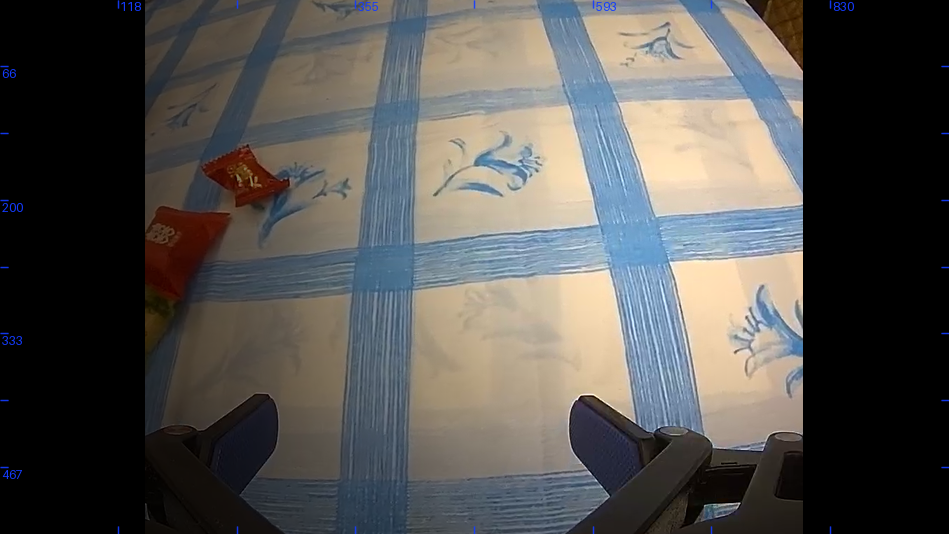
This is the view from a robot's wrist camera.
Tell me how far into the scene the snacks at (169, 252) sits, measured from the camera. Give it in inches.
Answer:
Somewhere near 9.2 inches.
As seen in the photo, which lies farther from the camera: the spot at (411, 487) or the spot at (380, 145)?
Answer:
The spot at (380, 145) is the farther one.
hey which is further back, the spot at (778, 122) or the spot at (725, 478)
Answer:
The spot at (778, 122), I'd say.
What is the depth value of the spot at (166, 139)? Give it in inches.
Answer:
About 13.1 inches.
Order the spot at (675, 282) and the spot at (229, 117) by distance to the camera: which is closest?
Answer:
Should be the spot at (675, 282).
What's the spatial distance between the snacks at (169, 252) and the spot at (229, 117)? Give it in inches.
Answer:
Roughly 5.5 inches in a straight line.
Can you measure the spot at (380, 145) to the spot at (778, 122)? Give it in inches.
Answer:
Around 9.4 inches, point to point.
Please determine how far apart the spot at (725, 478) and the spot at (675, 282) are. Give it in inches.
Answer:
~5.9 inches
